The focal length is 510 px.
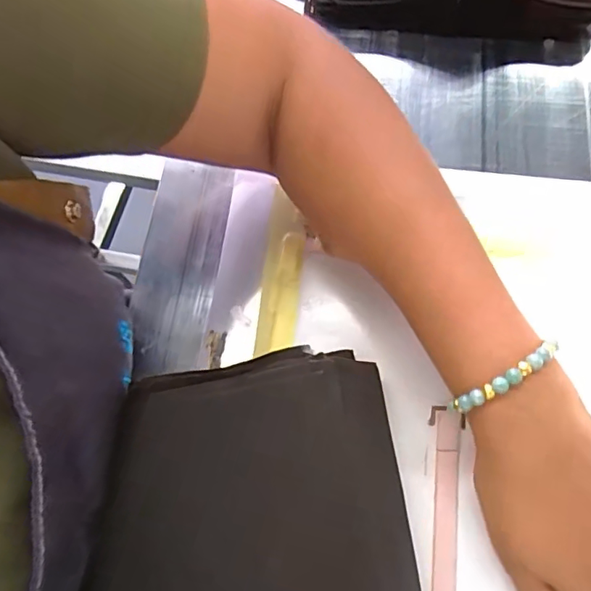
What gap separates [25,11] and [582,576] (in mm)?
319

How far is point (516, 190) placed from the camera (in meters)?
0.35

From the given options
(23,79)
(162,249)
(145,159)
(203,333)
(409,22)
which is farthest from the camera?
(145,159)

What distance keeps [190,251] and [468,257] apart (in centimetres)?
18.7

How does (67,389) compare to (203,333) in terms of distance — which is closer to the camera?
(67,389)

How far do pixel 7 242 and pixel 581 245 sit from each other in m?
0.35

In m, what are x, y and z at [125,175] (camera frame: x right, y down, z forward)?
(-0.215, -0.154, 0.725)

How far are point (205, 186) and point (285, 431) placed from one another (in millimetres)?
189

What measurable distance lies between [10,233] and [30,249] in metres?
0.01

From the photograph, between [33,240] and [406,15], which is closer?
[33,240]

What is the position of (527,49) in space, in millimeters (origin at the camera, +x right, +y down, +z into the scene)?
(182, -188, 387)

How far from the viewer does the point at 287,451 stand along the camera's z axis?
0.831 ft

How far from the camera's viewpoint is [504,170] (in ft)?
1.12

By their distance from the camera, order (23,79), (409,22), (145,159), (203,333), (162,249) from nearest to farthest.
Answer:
(23,79) < (203,333) < (162,249) < (409,22) < (145,159)

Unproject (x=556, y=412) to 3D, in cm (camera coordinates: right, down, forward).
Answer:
(12.0, 5.4, 21.8)

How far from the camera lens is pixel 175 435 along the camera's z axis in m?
0.26

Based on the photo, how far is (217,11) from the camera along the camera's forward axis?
10.05 inches

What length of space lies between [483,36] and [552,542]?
359 millimetres

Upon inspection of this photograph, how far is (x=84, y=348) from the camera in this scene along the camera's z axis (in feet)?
0.78

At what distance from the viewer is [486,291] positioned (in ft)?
0.77

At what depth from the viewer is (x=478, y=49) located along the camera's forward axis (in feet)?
1.25

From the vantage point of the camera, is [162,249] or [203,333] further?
[162,249]

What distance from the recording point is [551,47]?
38.5cm
